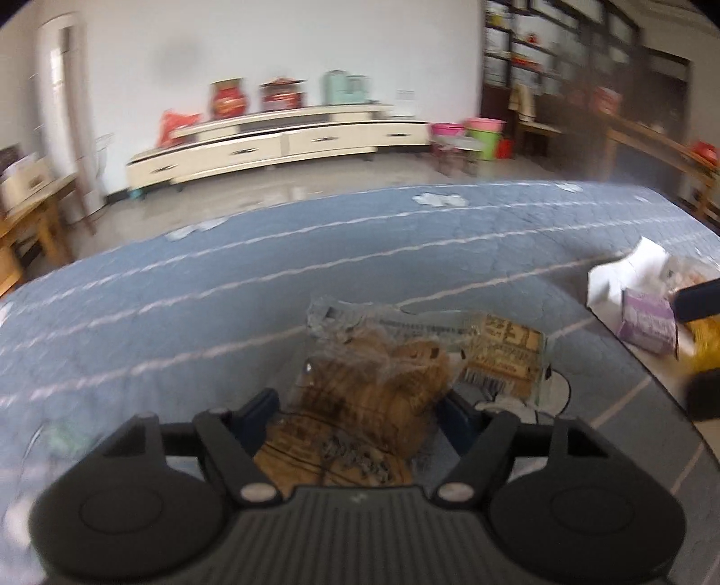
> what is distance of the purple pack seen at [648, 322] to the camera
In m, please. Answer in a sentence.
The camera sees the purple pack seen at [648, 322] at a depth of 0.19 m.
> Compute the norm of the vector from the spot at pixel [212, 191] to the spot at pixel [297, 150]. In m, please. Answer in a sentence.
The real-world distance between the spot at pixel [212, 191] and the spot at pixel [297, 150] is approximately 0.67 m.
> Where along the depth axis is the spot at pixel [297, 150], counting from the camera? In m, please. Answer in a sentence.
The spot at pixel [297, 150] appears at a camera distance of 2.18 m.
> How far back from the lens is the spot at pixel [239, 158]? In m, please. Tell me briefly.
The spot at pixel [239, 158] sits 2.06 m from the camera.
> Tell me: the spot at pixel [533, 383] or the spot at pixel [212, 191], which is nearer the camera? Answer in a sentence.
Looking at the spot at pixel [533, 383] and the spot at pixel [212, 191], the camera sits closer to the spot at pixel [533, 383].
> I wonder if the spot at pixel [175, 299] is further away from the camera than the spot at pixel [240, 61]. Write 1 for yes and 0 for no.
0
